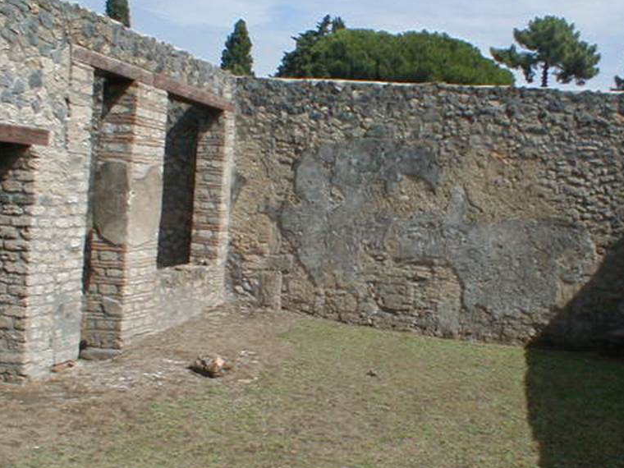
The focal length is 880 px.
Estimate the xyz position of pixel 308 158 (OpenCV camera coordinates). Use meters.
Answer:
(-0.04, -0.85, 10.00)

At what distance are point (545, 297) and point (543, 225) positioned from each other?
2.57 ft

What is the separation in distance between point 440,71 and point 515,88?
665 inches

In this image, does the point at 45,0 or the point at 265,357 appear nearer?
the point at 45,0

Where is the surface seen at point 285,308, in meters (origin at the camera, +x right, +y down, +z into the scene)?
(-0.31, 0.86, 10.13)

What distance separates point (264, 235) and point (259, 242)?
4.4 inches

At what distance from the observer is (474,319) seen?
9.54 meters

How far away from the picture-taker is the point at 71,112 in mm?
7119

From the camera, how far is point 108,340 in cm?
803

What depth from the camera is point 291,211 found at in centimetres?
1005

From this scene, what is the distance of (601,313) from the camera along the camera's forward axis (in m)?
9.25

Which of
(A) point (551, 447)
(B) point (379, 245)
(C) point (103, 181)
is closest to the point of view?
(A) point (551, 447)

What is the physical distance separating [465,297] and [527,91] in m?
2.34

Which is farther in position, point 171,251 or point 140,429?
point 171,251

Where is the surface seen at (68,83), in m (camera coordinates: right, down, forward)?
(-1.93, -1.19, 7.07)

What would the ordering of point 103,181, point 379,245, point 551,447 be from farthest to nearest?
point 379,245, point 103,181, point 551,447

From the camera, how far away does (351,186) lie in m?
9.86

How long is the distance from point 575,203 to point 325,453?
16.1 feet

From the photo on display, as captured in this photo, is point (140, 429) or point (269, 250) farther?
point (269, 250)

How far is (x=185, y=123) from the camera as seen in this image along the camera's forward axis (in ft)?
33.6

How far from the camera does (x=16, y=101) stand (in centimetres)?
648

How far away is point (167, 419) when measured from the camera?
615 centimetres

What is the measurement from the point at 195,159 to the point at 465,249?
3.25 metres
